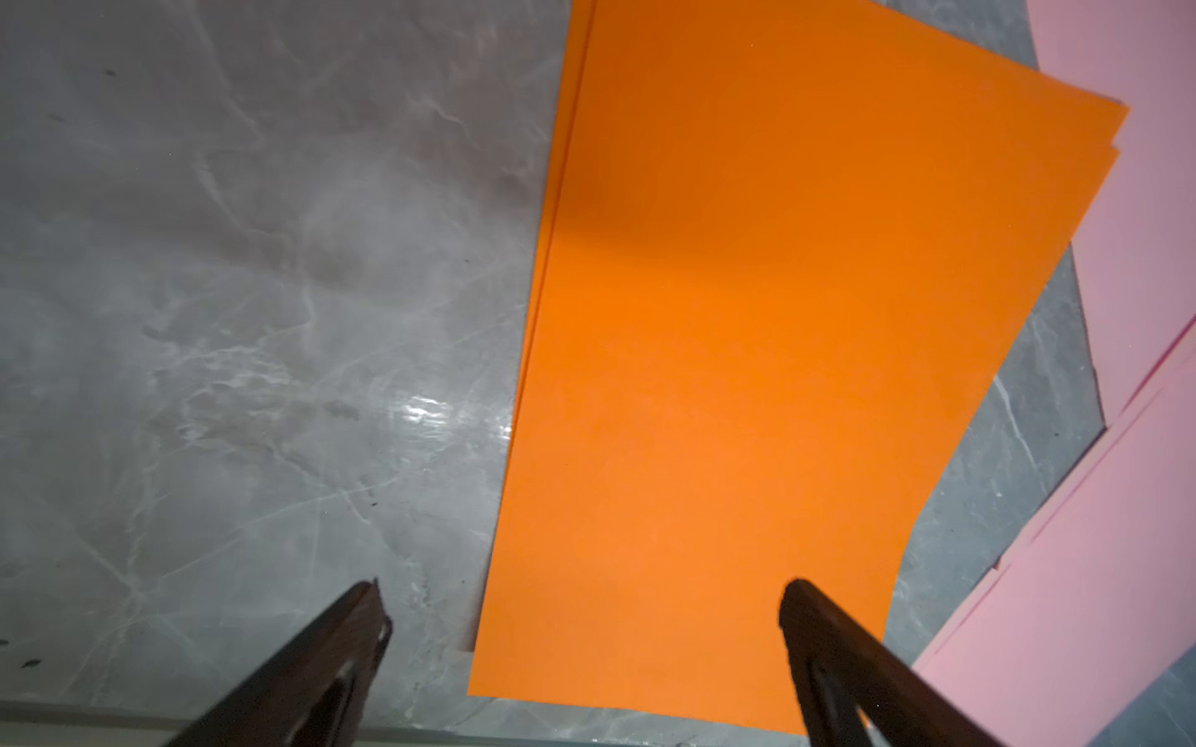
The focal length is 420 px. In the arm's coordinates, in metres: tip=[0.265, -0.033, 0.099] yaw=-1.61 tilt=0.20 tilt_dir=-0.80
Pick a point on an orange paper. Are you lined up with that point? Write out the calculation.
Orange paper: at (824, 185)
Where the gripper would land: (557, 427)
Gap right in the picture ≈ 0.104 m
Gap up in the picture ≈ 0.089 m
Picture right, in the arm's axes = (cos(yaw), sin(yaw)) = (cos(-1.61), sin(-1.61)) = (-0.039, -0.999)
Picture up, in the arm's axes = (-sin(yaw), cos(yaw)) = (0.999, -0.039)
Move = gap right × picture right + gap up × picture up = 0.104 × (-0.039, -0.999) + 0.089 × (0.999, -0.039) = (0.085, -0.107) m
Goal = tip + move = (0.265, -0.033) + (0.085, -0.107) = (0.350, -0.140) m
Distance to move = √(0.085² + (-0.107)²) = 0.137 m
Lined up (within 0.02 m)? 0.137 ≥ 0.02, so no
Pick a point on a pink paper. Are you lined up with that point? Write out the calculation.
Pink paper: at (1069, 629)
Where the gripper would land: (557, 427)
Gap right in the picture ≈ 0.330 m
Gap up in the picture ≈ -0.161 m
Picture right, in the arm's axes = (cos(yaw), sin(yaw)) = (cos(-1.61), sin(-1.61)) = (-0.039, -0.999)
Picture up, in the arm's axes = (-sin(yaw), cos(yaw)) = (0.999, -0.039)
Move = gap right × picture right + gap up × picture up = 0.330 × (-0.039, -0.999) + (-0.161) × (0.999, -0.039) = (-0.174, -0.323) m
Goal = tip + move = (0.265, -0.033) + (-0.174, -0.323) = (0.091, -0.356) m
Distance to move = √((-0.174)² + (-0.323)²) = 0.367 m
Lined up (within 0.02 m)? 0.367 ≥ 0.02, so no
